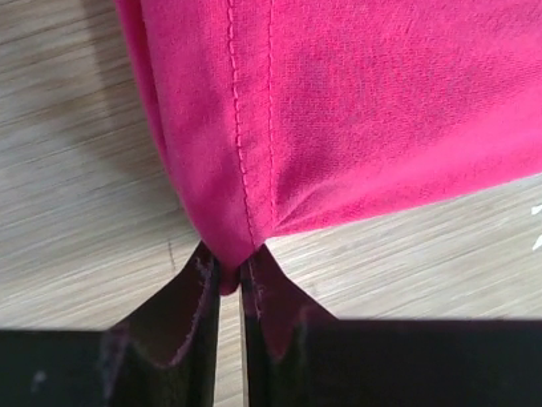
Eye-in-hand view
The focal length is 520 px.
pixel (275, 40) or pixel (156, 248) in front = pixel (275, 40)
depth to pixel (538, 314) (mm) = 388
est. distance pixel (330, 397) to pixel (209, 241) (mm) = 97
pixel (330, 397) depth value (mm) = 34
direct distance pixel (156, 248)–pixel (538, 314) (mm) = 336
straight-line distance pixel (250, 23) to pixel (476, 265) (mm) = 201
